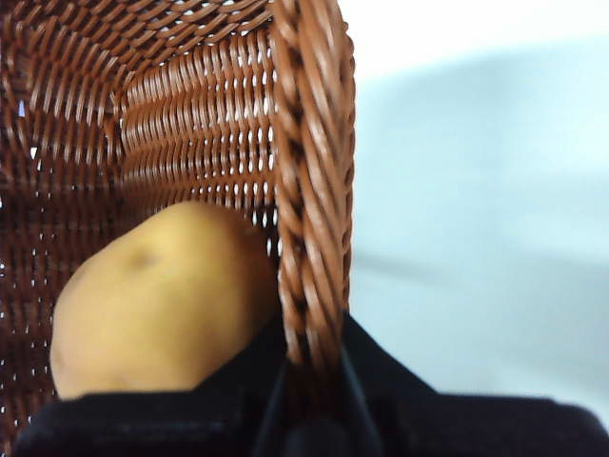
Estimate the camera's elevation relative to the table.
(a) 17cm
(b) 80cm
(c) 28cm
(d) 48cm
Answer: c
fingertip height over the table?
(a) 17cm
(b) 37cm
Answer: a
